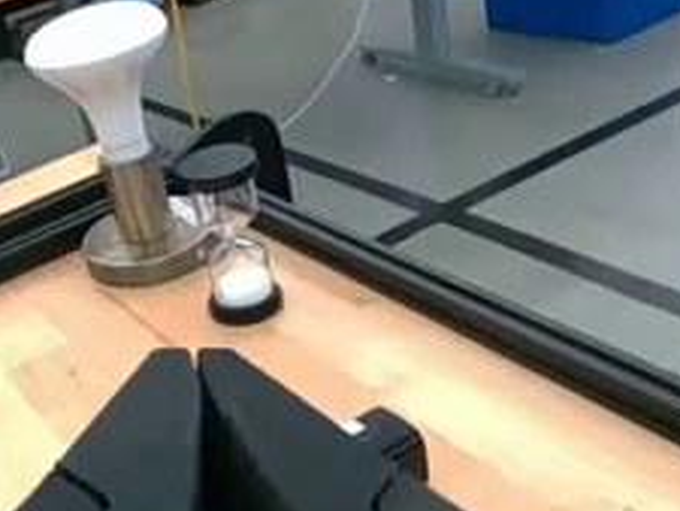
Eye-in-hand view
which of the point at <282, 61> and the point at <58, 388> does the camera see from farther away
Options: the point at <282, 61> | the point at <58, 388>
the point at <282, 61>
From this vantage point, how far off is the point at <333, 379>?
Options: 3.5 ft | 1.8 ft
1.8 ft
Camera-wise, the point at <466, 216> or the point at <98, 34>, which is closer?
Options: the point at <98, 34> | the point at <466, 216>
the point at <98, 34>
